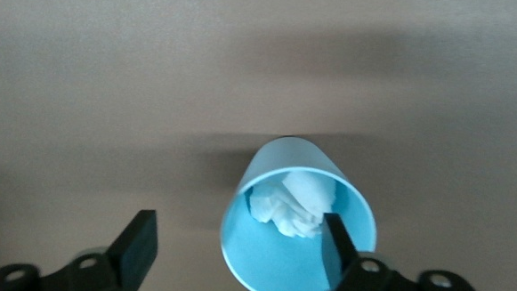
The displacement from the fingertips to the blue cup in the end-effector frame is 0.022 m right, 0.035 m down and 0.033 m forward.
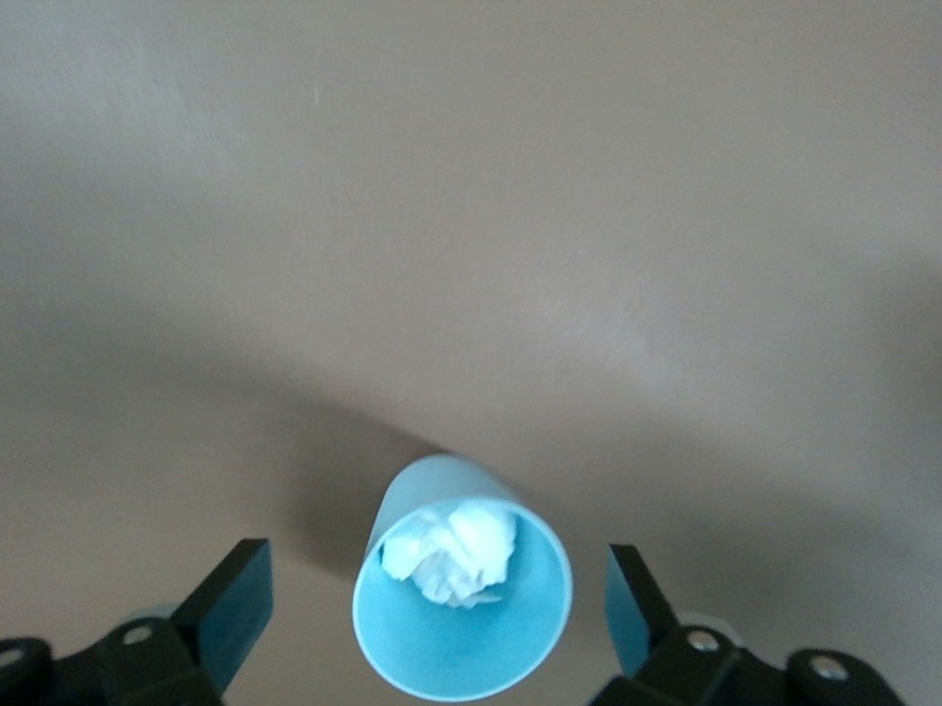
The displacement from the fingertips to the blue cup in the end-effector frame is 0.004 m left, 0.055 m down and 0.048 m forward.
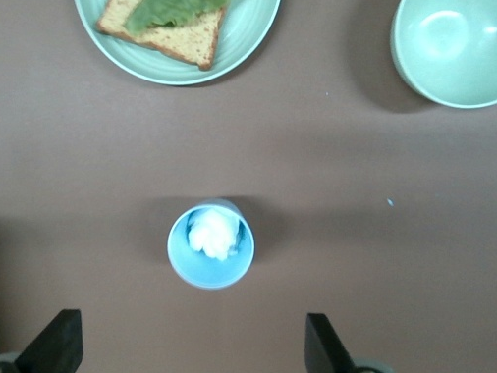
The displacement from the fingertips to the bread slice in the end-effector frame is 0.015 m left, 0.184 m up and 0.214 m forward.
